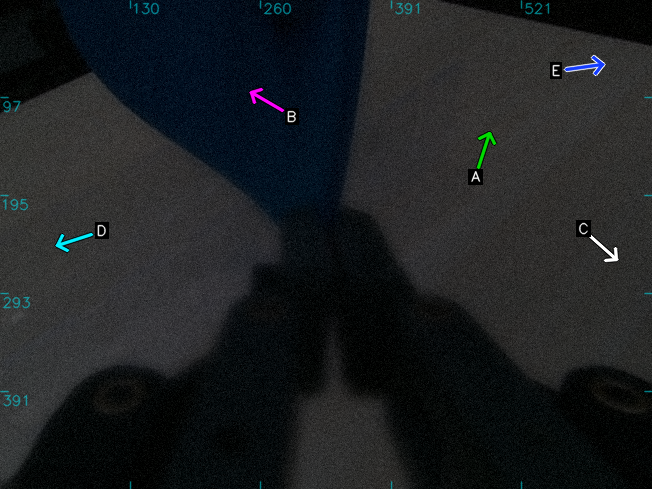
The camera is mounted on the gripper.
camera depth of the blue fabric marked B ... 0.14m.
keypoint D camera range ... 0.26m.
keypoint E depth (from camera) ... 0.37m.
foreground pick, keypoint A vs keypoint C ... Keypoint C.
